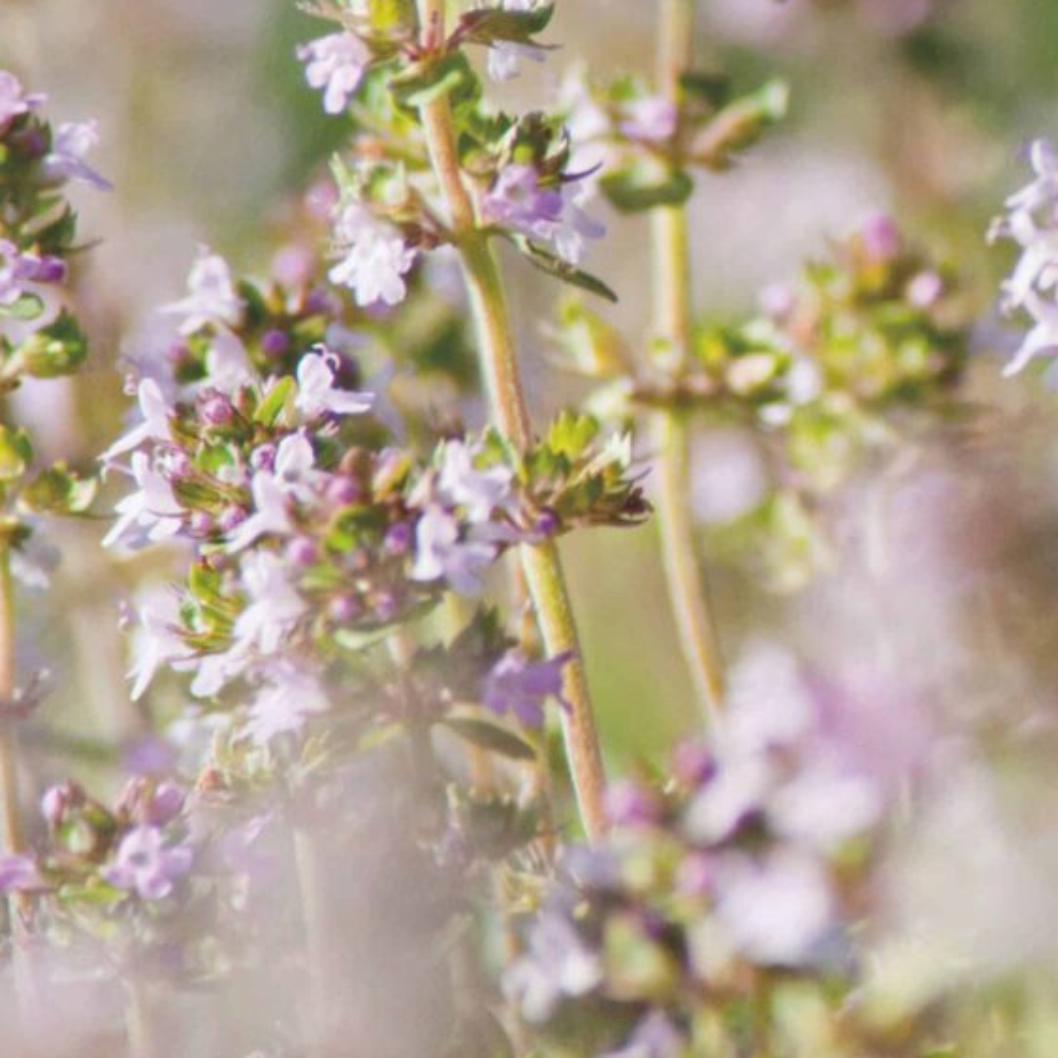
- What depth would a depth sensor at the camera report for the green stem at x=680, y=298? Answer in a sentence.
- The camera depth at the green stem at x=680, y=298 is 0.218 m.
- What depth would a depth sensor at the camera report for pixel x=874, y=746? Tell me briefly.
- The camera depth at pixel x=874, y=746 is 0.166 m.
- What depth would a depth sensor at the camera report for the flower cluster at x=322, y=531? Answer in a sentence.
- The camera depth at the flower cluster at x=322, y=531 is 0.178 m.
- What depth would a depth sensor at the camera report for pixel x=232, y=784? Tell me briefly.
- The camera depth at pixel x=232, y=784 is 0.186 m.
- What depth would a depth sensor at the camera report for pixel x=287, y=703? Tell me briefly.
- The camera depth at pixel x=287, y=703 is 0.178 m.
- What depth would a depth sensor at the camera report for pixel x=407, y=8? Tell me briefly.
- The camera depth at pixel x=407, y=8 is 0.194 m.
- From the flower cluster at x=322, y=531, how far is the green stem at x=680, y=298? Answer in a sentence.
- The estimated distance from the green stem at x=680, y=298 to the flower cluster at x=322, y=531 is 0.044 m.
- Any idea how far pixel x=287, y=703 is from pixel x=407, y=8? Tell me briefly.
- The distance from pixel x=287, y=703 to pixel x=407, y=8 is 0.035 m.
